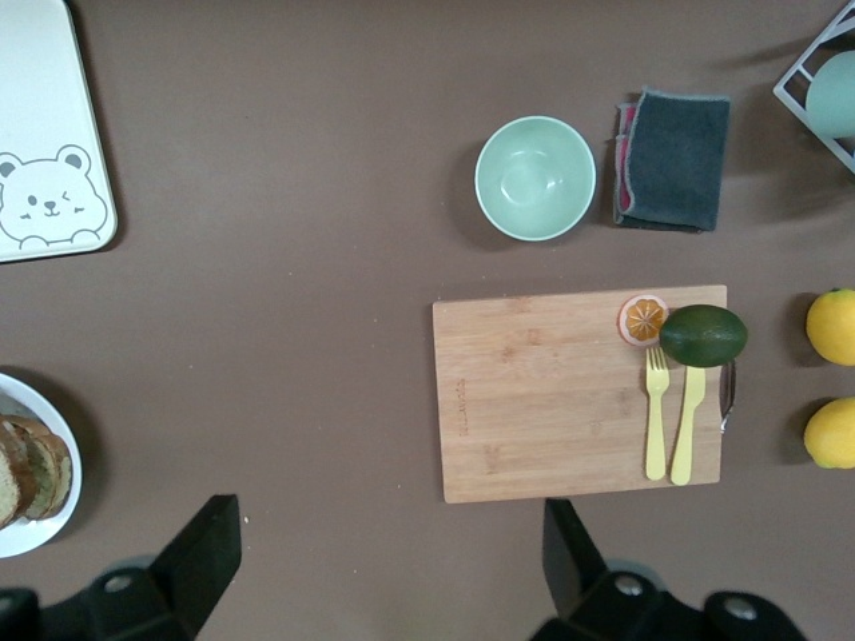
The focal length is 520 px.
the wooden cutting board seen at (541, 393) distance from fingertips (millimeters): 442
